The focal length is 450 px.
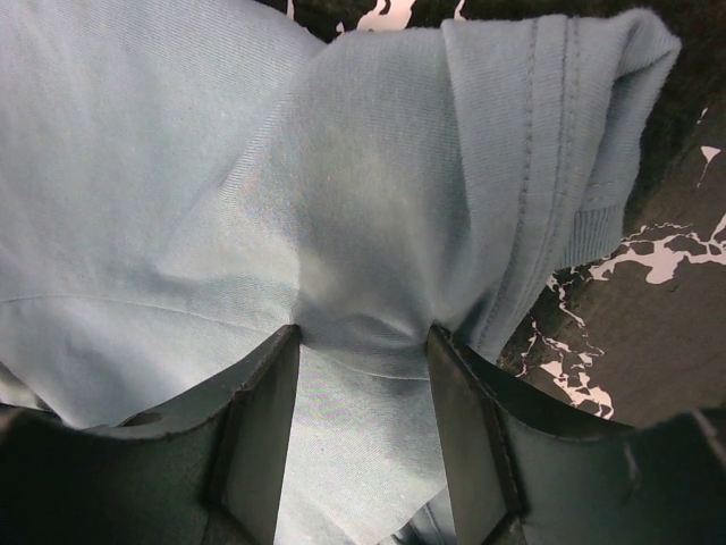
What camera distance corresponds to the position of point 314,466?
19.2 cm

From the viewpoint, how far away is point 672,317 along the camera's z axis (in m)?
0.126

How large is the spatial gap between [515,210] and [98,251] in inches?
6.26

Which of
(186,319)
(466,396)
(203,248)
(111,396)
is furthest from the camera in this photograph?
(111,396)

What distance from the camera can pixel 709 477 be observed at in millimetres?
33

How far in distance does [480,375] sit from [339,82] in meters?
0.078

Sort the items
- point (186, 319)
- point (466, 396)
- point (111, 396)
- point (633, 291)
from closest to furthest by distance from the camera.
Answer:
point (466, 396) → point (633, 291) → point (186, 319) → point (111, 396)

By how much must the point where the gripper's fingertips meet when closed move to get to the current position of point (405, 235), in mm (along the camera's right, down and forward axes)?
(12, -31, -25)

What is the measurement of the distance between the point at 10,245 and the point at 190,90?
120mm

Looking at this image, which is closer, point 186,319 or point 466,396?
point 466,396

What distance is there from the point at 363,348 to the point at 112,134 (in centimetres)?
11.2

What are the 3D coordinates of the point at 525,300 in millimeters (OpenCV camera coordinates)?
(43, 6, 122)

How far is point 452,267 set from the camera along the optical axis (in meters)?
0.124

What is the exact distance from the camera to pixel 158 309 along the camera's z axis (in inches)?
7.01

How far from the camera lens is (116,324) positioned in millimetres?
190

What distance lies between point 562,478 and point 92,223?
18.1 centimetres

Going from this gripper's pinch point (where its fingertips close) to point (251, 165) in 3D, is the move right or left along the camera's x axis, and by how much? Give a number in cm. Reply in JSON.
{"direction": "left", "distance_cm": 3.2}

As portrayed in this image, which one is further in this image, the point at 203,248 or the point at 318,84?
the point at 203,248

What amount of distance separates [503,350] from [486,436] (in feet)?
0.234

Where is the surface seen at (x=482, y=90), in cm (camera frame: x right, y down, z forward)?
(2.5, -4.1, 9.7)

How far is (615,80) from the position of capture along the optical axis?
0.095 m

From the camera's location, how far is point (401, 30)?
104 millimetres

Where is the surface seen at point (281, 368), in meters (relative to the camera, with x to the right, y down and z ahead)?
(-0.023, 0.025, 0.120)

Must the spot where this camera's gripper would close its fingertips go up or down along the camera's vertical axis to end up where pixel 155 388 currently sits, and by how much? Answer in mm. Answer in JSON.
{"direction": "down", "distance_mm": 31}

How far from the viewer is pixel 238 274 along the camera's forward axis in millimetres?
155

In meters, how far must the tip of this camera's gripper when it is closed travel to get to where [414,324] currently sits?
0.020

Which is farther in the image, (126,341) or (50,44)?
(126,341)
